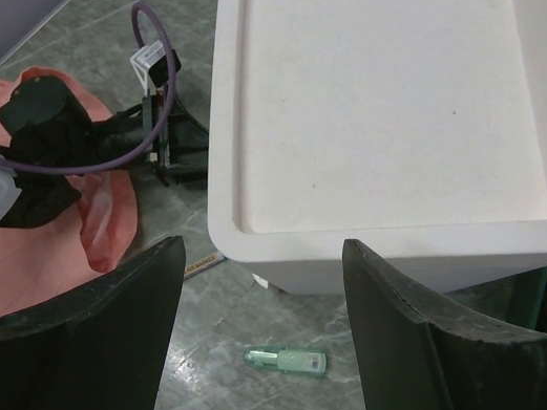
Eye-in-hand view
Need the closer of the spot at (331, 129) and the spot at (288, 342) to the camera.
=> the spot at (331, 129)
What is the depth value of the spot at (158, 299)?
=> about 119 mm
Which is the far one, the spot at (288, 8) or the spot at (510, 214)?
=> the spot at (288, 8)
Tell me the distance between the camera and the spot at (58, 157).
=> about 403 mm
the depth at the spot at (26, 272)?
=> about 470 mm
